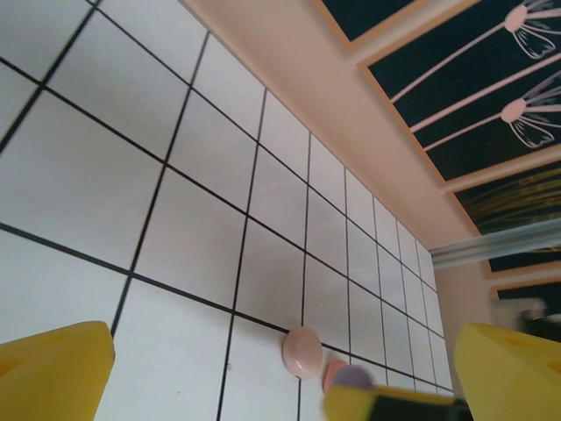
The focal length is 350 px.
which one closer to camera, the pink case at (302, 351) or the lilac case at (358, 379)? The lilac case is closest.
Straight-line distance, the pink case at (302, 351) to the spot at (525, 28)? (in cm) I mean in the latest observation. It comes to 44.7cm.
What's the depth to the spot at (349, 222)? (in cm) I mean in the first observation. Maybe 53.8cm.
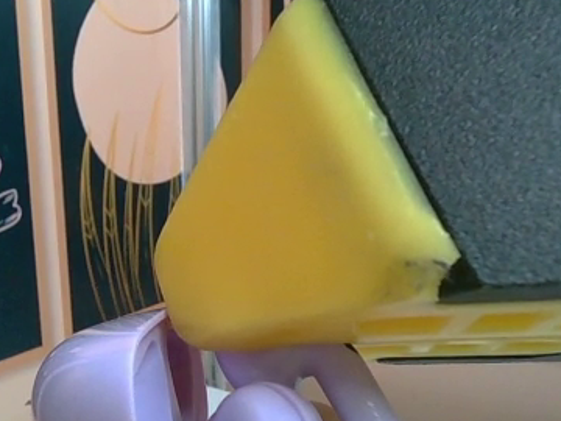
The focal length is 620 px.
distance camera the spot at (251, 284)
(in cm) Estimated at 6.7cm.
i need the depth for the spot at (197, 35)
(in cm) 83.4cm.
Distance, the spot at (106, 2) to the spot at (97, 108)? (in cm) Straight line: 12.0cm.
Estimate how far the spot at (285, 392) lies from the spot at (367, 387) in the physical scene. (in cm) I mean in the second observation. About 1.4cm.
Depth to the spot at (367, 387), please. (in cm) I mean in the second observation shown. 7.6cm or so.
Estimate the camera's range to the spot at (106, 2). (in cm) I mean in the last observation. Around 71.9cm.
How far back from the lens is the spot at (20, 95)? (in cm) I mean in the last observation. I'd say 62.2cm.
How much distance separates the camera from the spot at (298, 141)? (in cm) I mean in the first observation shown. 48.8cm from the camera.
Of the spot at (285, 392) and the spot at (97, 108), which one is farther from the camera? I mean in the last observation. The farther one is the spot at (97, 108).
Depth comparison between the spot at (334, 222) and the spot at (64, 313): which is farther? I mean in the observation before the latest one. The spot at (334, 222) sits farther back.
